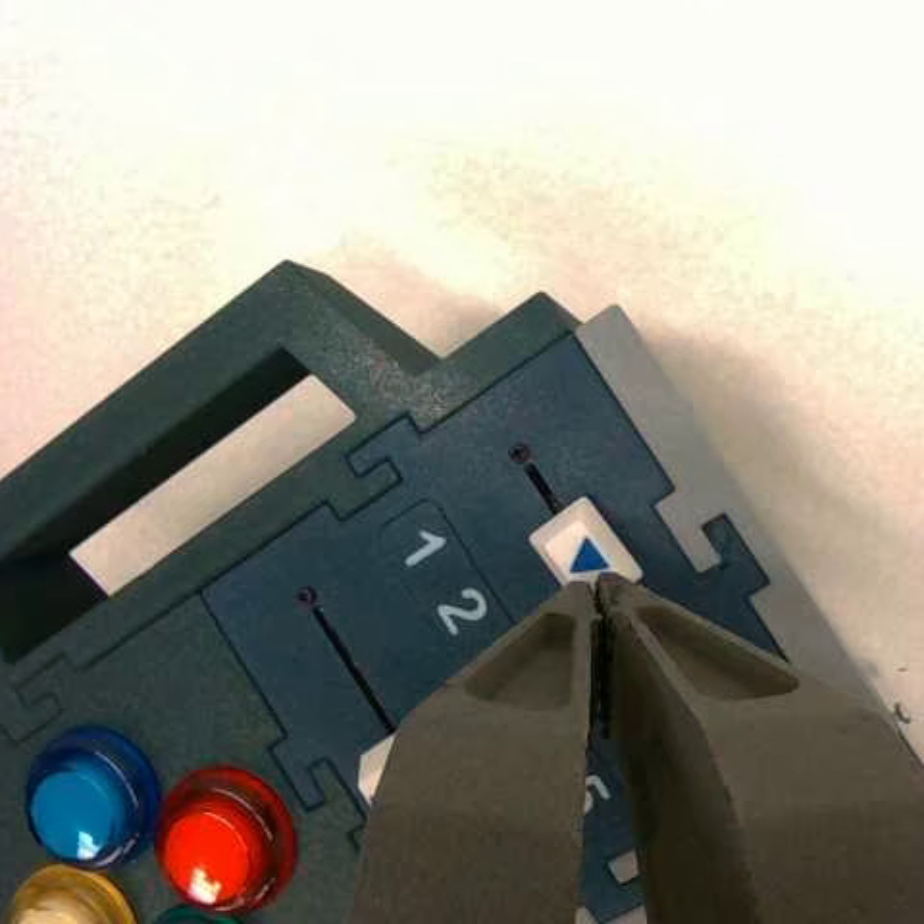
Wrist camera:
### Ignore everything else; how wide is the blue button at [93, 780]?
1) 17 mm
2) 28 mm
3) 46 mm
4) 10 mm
2

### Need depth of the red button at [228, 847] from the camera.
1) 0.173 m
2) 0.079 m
1

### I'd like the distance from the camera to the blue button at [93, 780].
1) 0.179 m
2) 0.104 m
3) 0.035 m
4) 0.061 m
1

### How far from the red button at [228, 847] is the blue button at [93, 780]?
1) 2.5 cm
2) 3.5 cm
2

